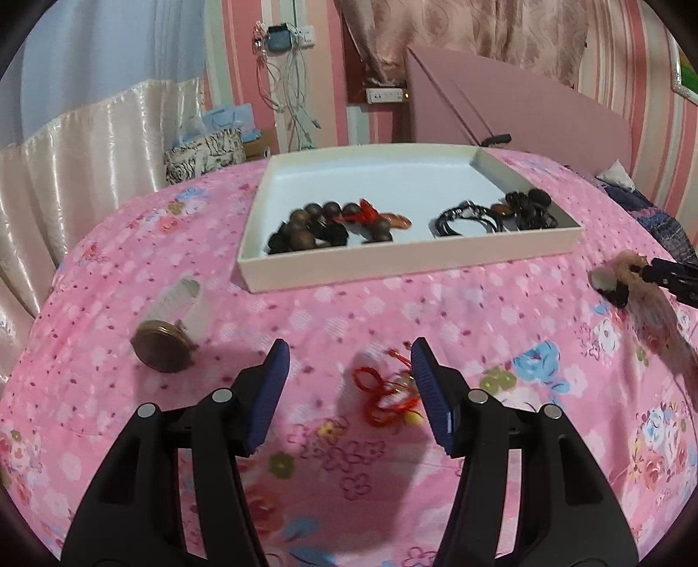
Prompt: Please determine whether pixel 497,227 is closer to the camera than pixel 414,176. Answer yes or no.
Response: yes

Prompt: how far away is pixel 380,446 from the camera in this shot
Give it in inches. Round it.
Response: About 5 inches from the camera.

Prompt: distance from camera to pixel 487,80? Give it in inches. Round it.
Response: Around 32 inches.

Prompt: Let me know the depth of pixel 219,382. Give it in inches. Round it.
Response: Maybe 6 inches.

Prompt: how far apart pixel 348,138 and pixel 487,80
Give it in inches. Round it.
Response: About 27 inches apart.

